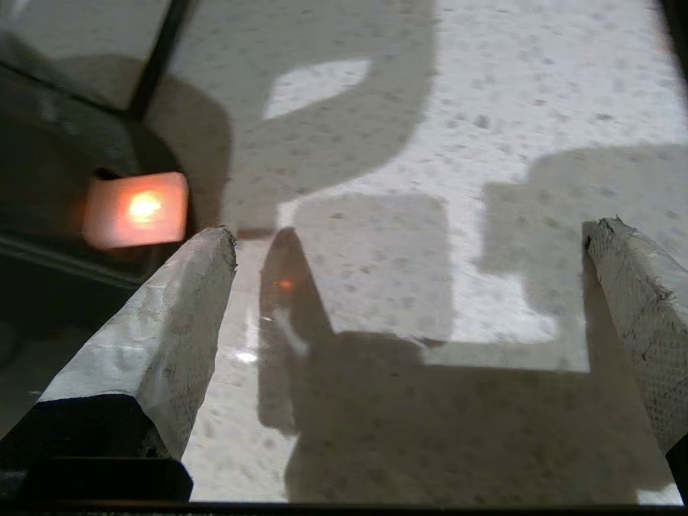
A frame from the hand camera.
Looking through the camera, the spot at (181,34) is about 7.4 in away.
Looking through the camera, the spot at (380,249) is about 5.4 in away.
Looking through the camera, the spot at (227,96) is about 6.7 in away.
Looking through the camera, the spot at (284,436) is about 5.2 in away.
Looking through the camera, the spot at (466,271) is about 5.0 in away.
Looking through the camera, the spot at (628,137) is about 4.8 in away.
